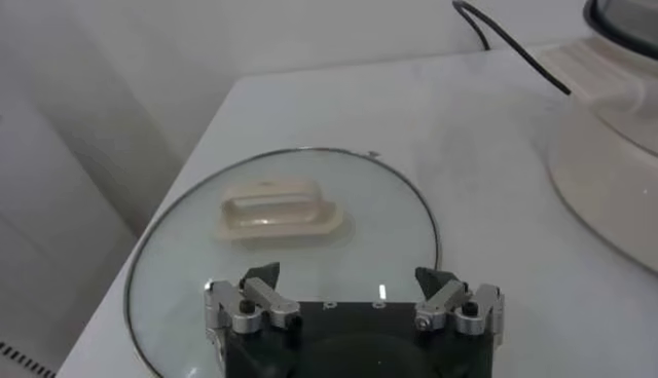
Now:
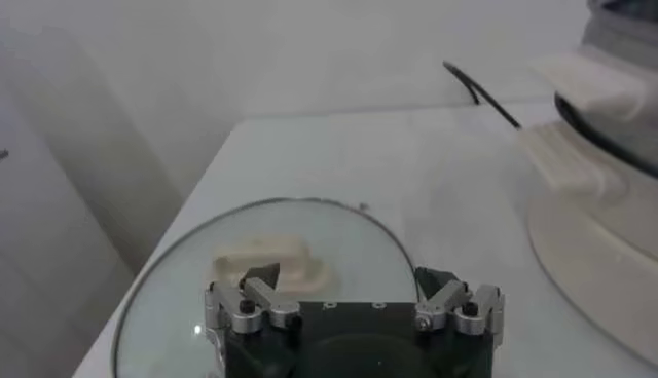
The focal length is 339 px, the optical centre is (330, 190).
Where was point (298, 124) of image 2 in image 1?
[300, 78]
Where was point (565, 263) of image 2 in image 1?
[591, 194]
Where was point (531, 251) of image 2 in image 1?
[551, 188]
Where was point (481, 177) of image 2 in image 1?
[495, 119]
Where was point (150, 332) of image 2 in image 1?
[161, 282]
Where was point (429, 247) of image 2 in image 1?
[444, 189]
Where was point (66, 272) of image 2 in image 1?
[72, 239]
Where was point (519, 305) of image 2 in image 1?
[542, 240]
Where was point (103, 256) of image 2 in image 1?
[108, 223]
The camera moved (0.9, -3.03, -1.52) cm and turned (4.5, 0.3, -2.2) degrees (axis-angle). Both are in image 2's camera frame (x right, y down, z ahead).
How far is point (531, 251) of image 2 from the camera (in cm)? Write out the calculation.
In image 1: (551, 188)
Lens distortion: small
Without the rotation = (551, 188) rotated by (-4.5, -0.3, 2.2) degrees = (549, 223)
Parallax in y = 223 - 251 = -28 px
Pixels from centre = 223 - 190 = 33 px
Depth = (focal length * move down - pixels from centre * move ahead) / parallax = (339 * (-3.03) - 33 * (-1.52)) / (-28) = (-1027.17 - (-50.16)) / (-28) = -977.01 / (-28) = 34.9 cm
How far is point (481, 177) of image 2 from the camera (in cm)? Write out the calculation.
In image 1: (495, 119)
Lens distortion: small
Without the rotation = (495, 119) rotated by (-4.5, -0.3, 2.2) degrees = (493, 153)
Parallax in y = 153 - 177 = -24 px
Pixels from centre = 153 - 190 = -37 px
Depth = (focal length * move down - pixels from centre * move ahead) / parallax = (339 * (-3.03) - (-37) * (-1.52)) / (-24) = (-1027.17 - 56.24) / (-24) = -1083.41 / (-24) = 45.1 cm
